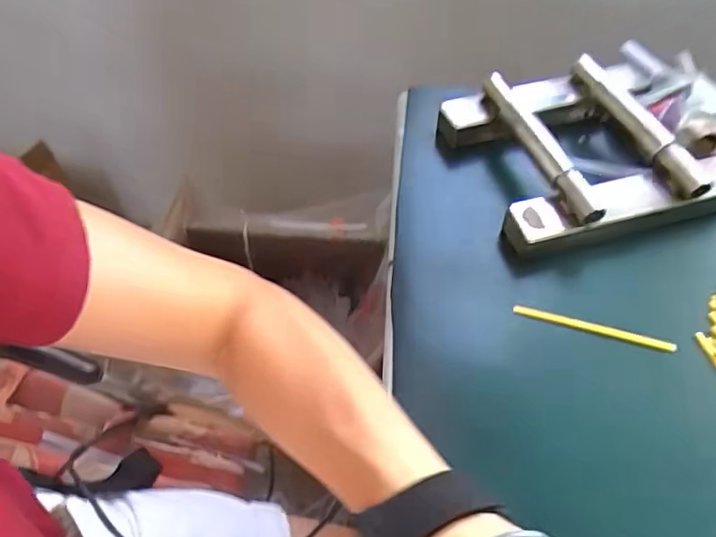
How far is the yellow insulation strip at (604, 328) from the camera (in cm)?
40.9
